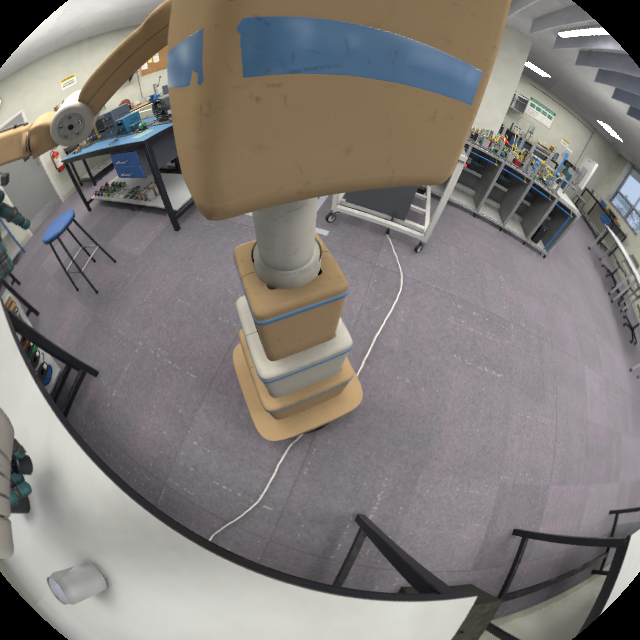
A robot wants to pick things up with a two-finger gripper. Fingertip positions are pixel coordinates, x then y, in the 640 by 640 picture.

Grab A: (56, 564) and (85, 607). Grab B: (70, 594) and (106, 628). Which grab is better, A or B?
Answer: A

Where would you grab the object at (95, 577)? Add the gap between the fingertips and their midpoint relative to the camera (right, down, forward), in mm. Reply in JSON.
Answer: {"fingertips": [[54, 565], [82, 607]], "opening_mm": 86, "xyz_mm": [-423, 448, 47]}

